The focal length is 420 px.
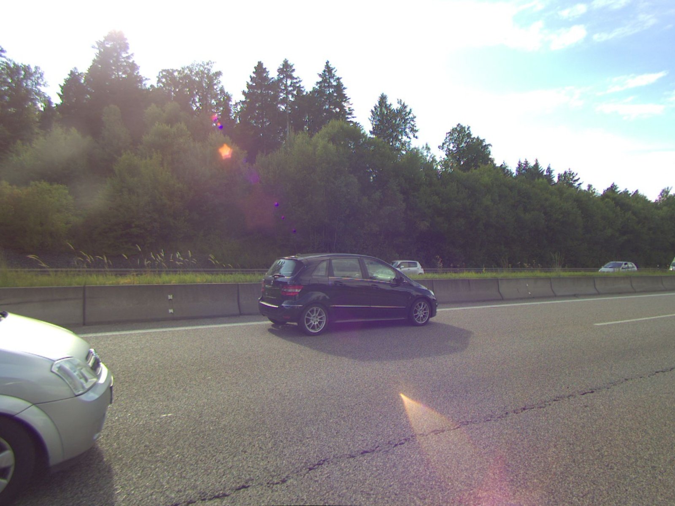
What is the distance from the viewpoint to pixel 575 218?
2231 inches

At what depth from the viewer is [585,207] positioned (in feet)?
209

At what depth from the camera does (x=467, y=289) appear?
609 inches

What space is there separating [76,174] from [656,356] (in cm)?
5082

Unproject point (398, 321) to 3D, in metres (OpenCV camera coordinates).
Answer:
(1.39, 1.52, 9.70)

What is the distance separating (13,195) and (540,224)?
183 ft

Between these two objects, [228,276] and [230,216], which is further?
[230,216]

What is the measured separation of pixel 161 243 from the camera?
107 feet

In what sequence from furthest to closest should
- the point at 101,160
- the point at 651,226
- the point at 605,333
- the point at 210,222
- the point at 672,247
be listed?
1. the point at 672,247
2. the point at 651,226
3. the point at 101,160
4. the point at 210,222
5. the point at 605,333

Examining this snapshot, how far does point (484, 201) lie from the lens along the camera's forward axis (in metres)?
46.5

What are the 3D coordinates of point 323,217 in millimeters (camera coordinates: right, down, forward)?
(-1247, -2911, 35942)

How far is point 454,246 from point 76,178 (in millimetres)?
42756

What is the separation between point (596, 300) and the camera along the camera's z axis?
1562cm

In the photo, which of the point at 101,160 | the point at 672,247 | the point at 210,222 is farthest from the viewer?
the point at 672,247

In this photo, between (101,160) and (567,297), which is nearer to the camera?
(567,297)

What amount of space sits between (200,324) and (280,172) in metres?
28.1

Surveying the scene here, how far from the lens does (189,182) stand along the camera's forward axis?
3376 centimetres

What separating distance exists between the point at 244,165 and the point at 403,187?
16709 millimetres

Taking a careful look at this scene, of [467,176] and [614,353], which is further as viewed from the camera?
[467,176]

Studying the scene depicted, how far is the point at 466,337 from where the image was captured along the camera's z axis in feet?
25.9

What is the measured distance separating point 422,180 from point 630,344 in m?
39.0

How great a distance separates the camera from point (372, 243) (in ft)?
134

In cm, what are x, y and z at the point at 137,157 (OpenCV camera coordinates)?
(-1610, -737, 3260)
